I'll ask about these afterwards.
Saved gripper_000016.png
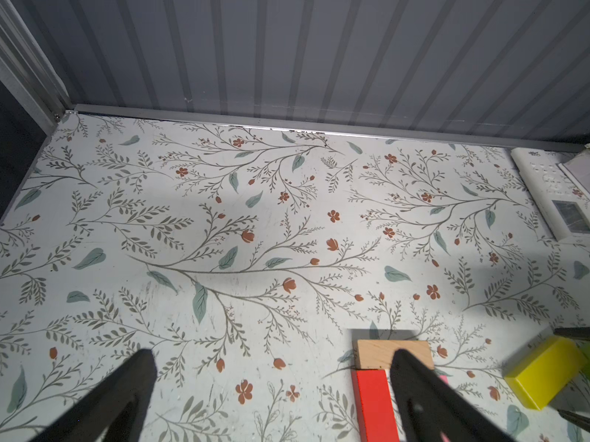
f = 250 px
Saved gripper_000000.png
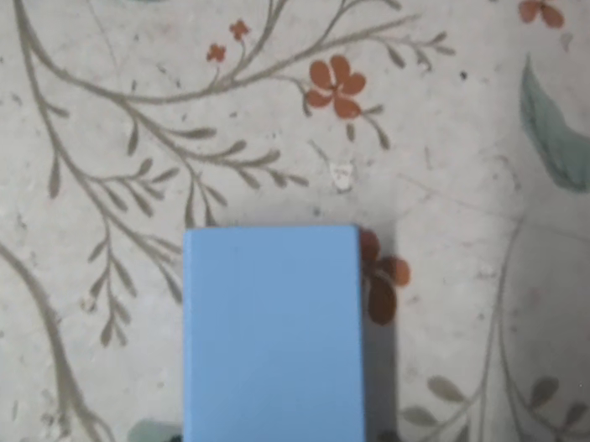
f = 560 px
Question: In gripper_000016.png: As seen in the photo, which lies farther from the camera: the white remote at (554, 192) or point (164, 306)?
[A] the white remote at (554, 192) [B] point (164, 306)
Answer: A

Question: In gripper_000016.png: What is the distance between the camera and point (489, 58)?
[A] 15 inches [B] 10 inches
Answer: A

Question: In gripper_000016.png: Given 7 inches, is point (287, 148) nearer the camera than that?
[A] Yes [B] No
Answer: B

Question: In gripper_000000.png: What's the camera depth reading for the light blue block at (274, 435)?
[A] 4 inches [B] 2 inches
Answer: A

